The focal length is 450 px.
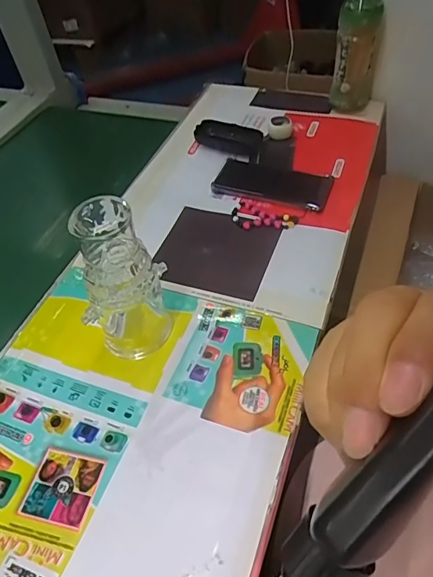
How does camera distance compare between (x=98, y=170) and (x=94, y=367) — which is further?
(x=98, y=170)

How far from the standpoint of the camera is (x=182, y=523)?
0.388 meters

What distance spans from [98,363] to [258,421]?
0.605ft

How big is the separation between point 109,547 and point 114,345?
19.6 cm

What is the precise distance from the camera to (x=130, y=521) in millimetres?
387

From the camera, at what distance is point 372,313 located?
14.9cm

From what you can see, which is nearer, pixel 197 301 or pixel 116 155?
pixel 197 301

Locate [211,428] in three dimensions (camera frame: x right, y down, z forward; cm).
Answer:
(-0.5, 13.5, 44.0)

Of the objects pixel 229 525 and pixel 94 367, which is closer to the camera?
pixel 229 525

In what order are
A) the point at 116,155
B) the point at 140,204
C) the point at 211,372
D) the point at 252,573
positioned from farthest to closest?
the point at 116,155 > the point at 140,204 > the point at 211,372 > the point at 252,573

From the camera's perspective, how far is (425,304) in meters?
0.145

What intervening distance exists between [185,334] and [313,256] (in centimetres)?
19.7

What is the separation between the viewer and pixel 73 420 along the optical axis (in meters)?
0.457

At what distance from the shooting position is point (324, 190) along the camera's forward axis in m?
0.692

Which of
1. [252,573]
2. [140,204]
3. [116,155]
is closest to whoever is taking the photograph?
[252,573]

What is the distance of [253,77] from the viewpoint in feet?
5.221

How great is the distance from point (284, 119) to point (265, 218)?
236 millimetres

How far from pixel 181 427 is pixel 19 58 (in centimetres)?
82.9

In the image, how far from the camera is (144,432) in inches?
17.46

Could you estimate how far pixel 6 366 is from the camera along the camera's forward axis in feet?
1.647

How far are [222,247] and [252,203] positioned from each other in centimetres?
9.1

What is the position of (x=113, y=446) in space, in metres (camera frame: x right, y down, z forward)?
(-0.099, 0.151, 0.437)

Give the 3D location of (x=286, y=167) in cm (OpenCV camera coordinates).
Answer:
(11.0, -19.1, 71.8)
